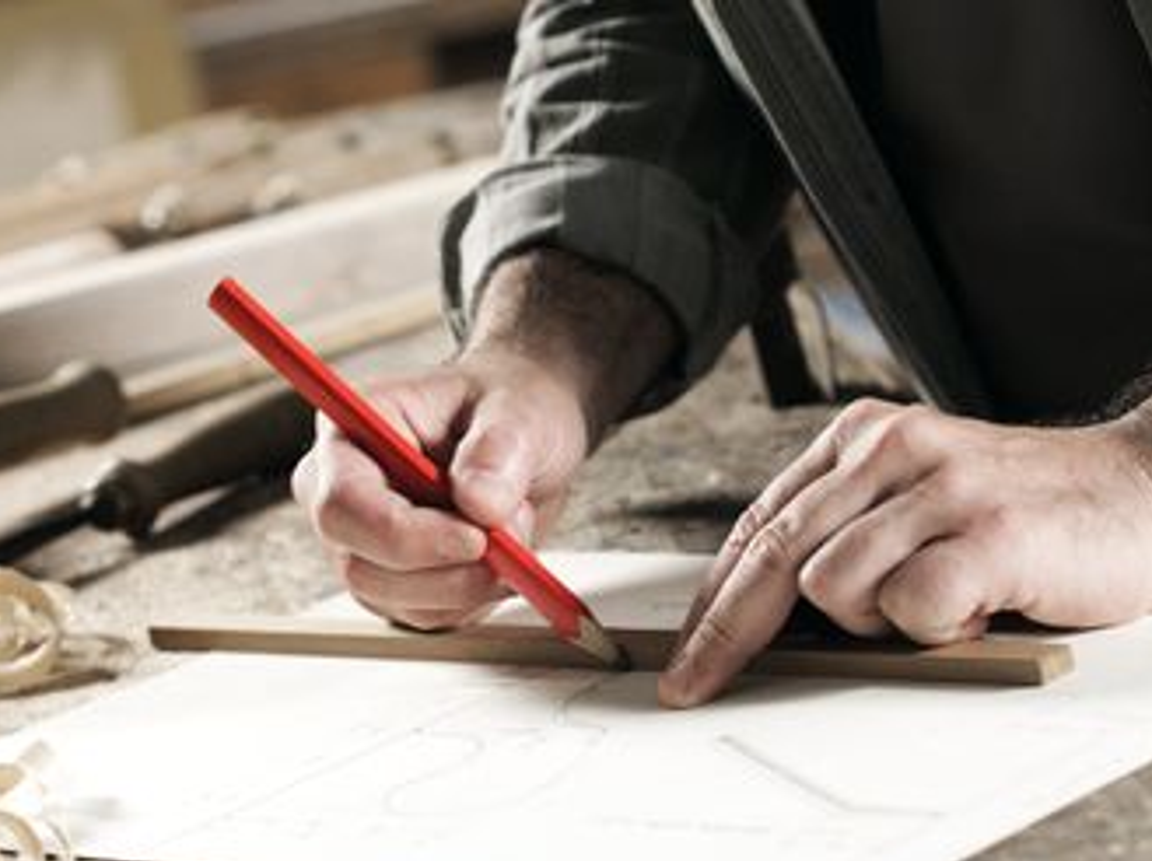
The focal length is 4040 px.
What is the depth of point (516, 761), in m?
1.15
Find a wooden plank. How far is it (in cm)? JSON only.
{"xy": [639, 652], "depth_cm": 121.3}
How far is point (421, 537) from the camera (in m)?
1.24
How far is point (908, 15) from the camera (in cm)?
146.4
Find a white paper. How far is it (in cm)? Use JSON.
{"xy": [649, 764], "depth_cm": 112.8}
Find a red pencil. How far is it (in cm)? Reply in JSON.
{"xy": [407, 467], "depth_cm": 126.6}
